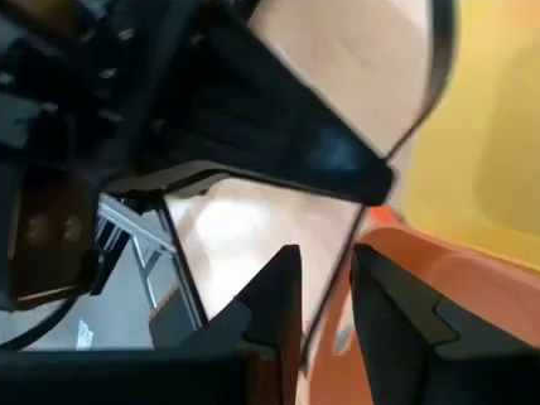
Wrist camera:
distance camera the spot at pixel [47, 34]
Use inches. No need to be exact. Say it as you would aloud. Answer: Four inches.
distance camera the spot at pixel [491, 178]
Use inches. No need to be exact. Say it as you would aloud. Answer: Nine inches.
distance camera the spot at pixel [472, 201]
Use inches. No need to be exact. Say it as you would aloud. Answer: Ten inches.
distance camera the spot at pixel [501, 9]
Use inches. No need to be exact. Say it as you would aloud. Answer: Nine inches.
